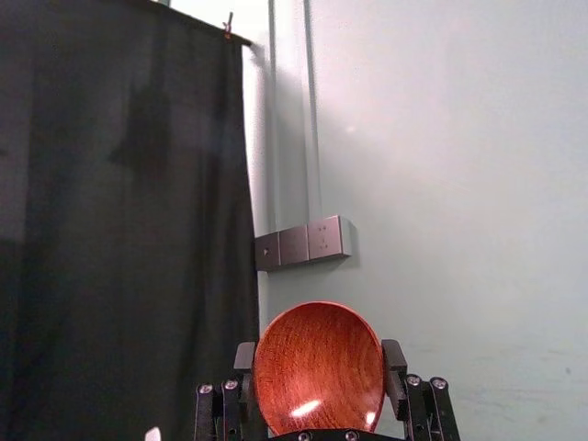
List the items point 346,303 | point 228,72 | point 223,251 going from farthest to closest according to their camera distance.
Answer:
point 228,72 → point 223,251 → point 346,303

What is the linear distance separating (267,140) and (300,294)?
1.470ft

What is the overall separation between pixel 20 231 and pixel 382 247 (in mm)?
703

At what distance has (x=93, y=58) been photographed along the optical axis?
84.0 cm

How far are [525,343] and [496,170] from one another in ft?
0.938

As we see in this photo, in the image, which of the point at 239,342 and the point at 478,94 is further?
the point at 239,342

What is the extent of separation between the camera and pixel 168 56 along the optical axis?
0.958m

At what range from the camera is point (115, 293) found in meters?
0.762

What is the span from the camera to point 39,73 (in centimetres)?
76.6

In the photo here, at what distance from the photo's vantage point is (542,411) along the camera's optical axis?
52.7 centimetres

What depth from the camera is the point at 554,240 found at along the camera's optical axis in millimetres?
553

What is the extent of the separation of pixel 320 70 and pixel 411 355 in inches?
28.05

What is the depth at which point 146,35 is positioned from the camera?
93.2 centimetres

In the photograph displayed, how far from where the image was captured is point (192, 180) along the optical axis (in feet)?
3.027

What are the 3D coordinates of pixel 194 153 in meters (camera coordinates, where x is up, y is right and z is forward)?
(0.176, -0.258, 0.941)

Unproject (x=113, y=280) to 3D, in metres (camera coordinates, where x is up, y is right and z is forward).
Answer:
(-0.126, -0.383, 0.767)

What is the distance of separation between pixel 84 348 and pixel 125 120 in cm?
51.3

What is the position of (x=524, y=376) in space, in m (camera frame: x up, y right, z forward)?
(-0.237, 0.353, 0.548)

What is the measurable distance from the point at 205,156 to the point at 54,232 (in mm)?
394

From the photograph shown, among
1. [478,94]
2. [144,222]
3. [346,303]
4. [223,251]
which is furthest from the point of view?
[223,251]

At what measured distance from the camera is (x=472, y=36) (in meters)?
0.693

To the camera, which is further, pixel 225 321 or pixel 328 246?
pixel 225 321
